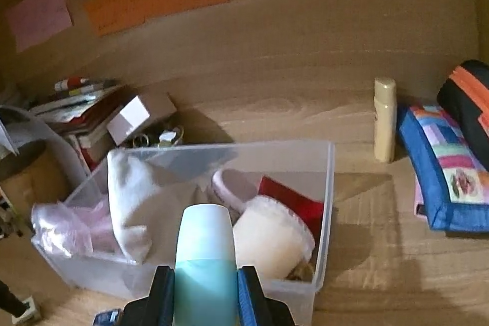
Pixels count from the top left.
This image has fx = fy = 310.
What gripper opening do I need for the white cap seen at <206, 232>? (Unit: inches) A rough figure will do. 1in
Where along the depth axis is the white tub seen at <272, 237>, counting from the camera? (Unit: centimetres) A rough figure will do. 21cm
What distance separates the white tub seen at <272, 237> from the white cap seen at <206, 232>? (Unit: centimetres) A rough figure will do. 9cm
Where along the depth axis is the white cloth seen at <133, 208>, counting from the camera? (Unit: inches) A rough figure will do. 8in
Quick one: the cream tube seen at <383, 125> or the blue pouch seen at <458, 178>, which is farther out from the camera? the cream tube
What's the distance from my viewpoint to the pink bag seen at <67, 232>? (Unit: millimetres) 220mm
